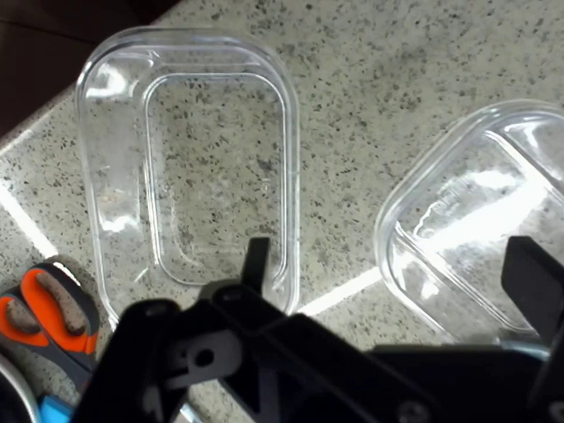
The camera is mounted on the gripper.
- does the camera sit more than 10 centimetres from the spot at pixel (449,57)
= Yes.
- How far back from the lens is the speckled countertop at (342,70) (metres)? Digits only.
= 0.286
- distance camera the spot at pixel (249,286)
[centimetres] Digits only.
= 12.4
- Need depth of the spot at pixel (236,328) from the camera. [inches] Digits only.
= 4.1
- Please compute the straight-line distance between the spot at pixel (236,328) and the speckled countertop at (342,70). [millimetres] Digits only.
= 225
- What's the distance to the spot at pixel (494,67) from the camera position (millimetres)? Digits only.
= 274
